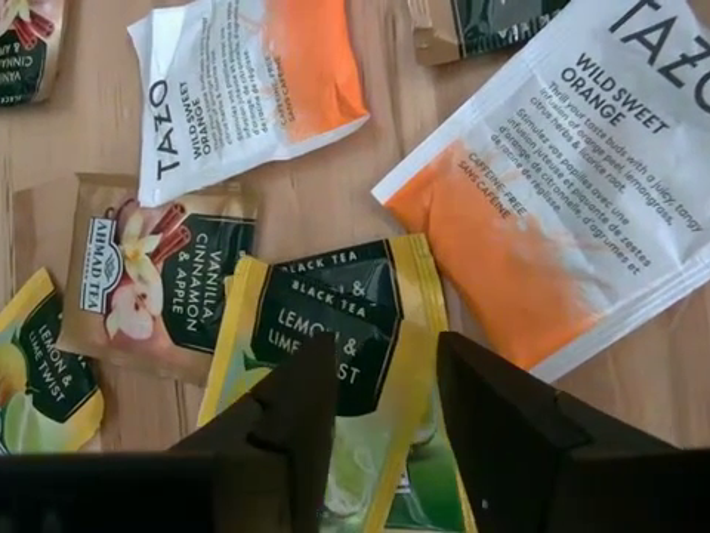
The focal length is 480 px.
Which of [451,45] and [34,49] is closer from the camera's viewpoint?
[451,45]

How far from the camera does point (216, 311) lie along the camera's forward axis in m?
0.148

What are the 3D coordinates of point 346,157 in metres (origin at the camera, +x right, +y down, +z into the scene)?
(-0.002, -0.031, 0.136)

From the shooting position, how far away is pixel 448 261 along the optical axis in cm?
11.9

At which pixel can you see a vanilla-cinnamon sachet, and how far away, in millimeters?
(156,274), 157 millimeters

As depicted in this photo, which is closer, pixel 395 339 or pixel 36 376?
pixel 395 339

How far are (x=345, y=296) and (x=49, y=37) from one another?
163 millimetres

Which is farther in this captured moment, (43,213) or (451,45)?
(43,213)

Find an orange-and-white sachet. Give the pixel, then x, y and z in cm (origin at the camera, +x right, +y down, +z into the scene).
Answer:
[593, 176], at (5.3, -2.0, 10.7)

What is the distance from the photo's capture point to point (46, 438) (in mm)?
174

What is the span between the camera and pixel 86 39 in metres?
0.181

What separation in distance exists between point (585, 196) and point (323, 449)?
0.256 ft

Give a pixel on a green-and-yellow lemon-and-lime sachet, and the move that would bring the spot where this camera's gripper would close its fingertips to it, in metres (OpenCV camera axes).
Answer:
(309, 320), offset (-0.021, -0.004, 0.020)

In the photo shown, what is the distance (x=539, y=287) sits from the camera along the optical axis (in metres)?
0.110

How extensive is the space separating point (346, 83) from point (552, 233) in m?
0.069

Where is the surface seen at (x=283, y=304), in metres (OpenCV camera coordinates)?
(-0.020, 0.010, 0.133)

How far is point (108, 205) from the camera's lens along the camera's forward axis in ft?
0.548

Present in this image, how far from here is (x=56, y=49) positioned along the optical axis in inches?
7.23

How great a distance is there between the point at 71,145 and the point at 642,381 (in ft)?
0.659

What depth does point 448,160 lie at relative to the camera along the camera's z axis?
0.121 meters
